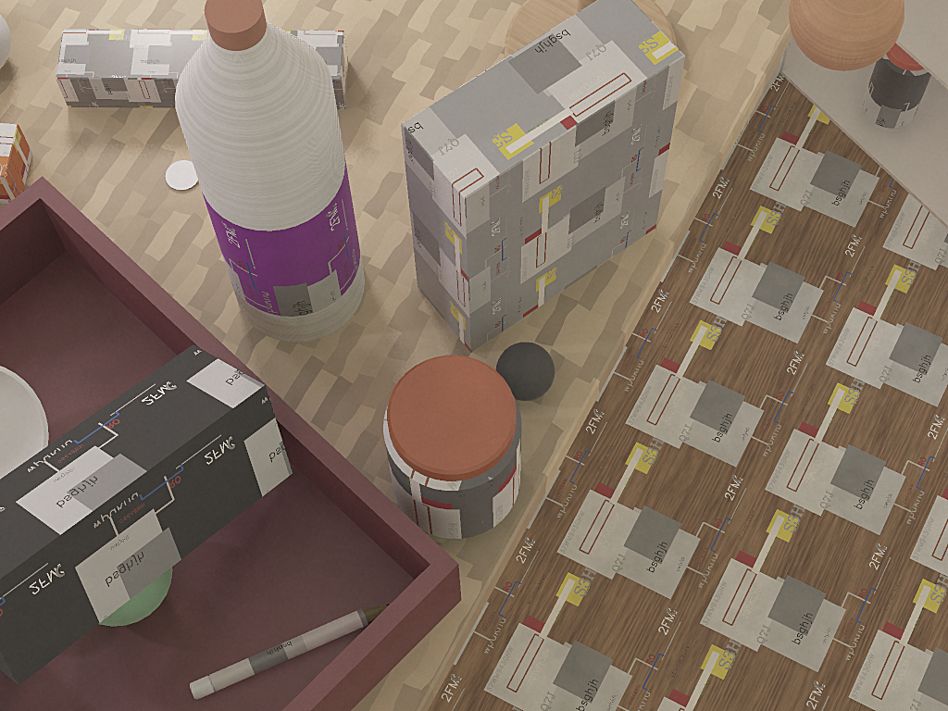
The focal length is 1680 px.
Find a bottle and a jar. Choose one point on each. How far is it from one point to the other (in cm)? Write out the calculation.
Bottle: pixel (272, 172), depth ~ 92.6 cm
Jar: pixel (454, 446), depth ~ 96.9 cm
Difference across the image ~ 18.3 cm
Depth difference = 96.9 - 92.6 = 4.3 cm
Distance = sqrt(difference across the image**2 + depth difference**2) = sqrt(18.3**2 + 4.3**2) = 18.8 cm
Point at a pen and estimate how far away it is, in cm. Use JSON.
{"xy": [284, 652], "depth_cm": 102.4}
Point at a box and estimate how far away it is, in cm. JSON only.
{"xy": [541, 167], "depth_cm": 96.3}
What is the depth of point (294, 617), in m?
1.043
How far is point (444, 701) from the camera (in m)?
1.973
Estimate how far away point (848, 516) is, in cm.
206.0
